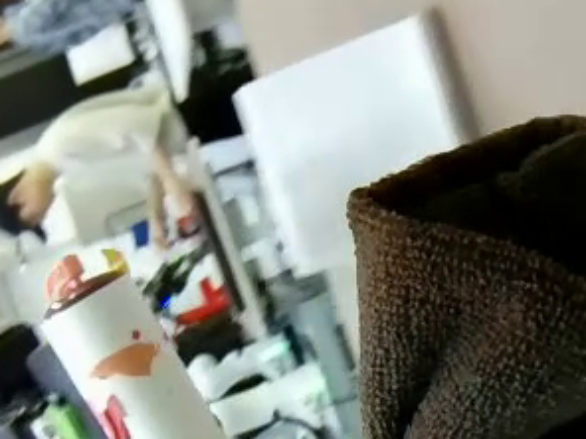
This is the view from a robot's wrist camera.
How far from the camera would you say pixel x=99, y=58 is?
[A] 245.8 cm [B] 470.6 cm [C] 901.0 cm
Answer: B
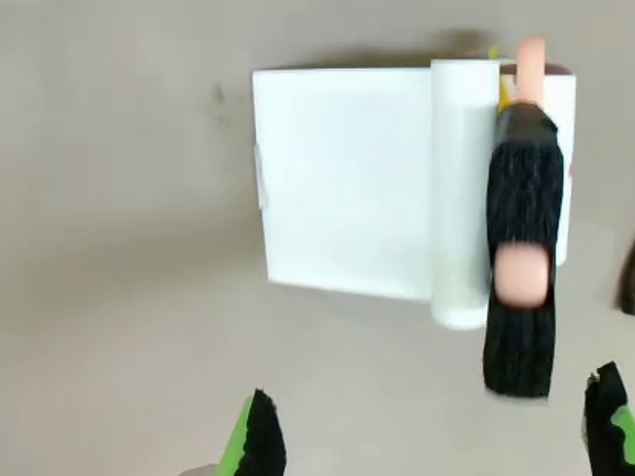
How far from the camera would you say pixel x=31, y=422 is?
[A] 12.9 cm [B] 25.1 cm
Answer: B
